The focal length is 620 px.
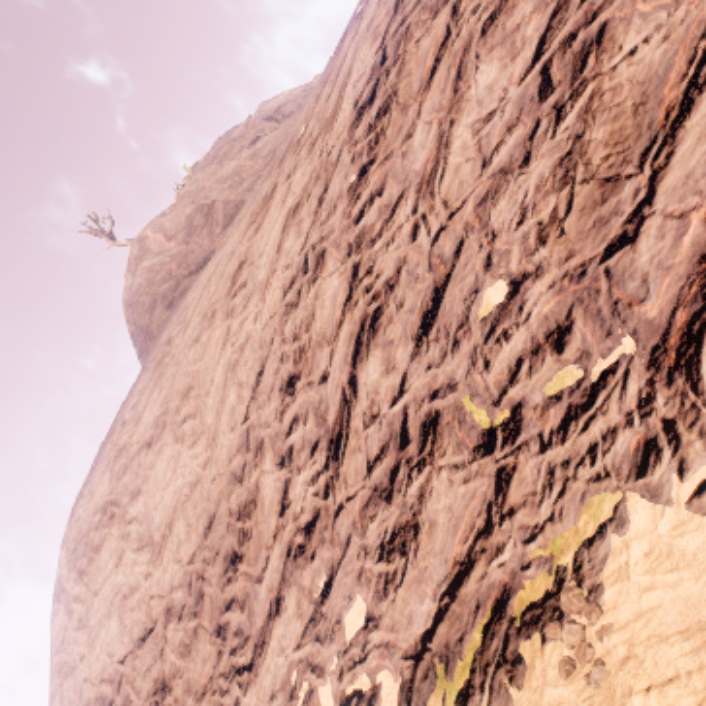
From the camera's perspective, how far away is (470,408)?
15.2ft

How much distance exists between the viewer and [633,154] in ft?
11.8

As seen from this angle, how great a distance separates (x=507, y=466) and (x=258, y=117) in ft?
103

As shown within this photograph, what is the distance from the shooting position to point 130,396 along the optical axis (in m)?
18.6

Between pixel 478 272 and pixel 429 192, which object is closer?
pixel 478 272

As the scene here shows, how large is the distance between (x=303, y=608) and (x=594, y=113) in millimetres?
5628

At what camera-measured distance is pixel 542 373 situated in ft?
12.9

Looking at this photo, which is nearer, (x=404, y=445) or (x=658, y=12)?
(x=658, y=12)

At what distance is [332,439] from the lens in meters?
7.18

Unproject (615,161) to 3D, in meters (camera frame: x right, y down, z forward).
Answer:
(1.55, -1.15, 3.74)

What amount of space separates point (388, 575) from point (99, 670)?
10.6m

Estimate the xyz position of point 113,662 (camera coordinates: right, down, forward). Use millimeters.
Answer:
(-4840, 6165, 12512)

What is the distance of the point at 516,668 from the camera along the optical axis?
3.25 m

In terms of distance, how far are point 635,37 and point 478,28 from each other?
8.08ft

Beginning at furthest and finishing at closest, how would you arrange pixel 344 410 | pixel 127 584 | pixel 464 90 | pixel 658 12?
pixel 127 584 > pixel 344 410 > pixel 464 90 > pixel 658 12

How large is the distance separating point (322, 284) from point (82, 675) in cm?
1082

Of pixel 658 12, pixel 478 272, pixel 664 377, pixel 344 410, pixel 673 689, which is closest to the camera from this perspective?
pixel 673 689

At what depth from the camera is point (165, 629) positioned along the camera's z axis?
1125 centimetres

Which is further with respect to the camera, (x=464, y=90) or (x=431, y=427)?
(x=464, y=90)

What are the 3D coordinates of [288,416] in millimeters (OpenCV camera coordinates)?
(-932, 857, 8652)

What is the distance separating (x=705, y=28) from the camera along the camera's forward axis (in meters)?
3.29

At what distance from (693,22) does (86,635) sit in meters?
15.5

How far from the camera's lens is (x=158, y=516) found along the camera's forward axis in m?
13.0
